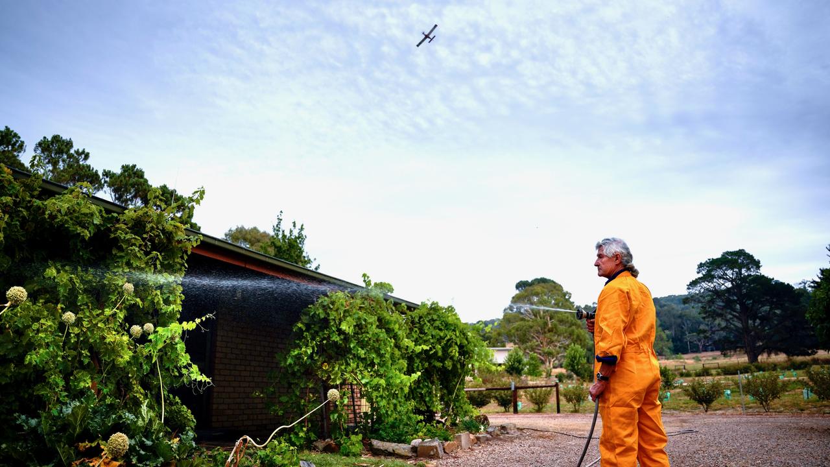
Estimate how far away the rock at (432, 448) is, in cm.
702.0
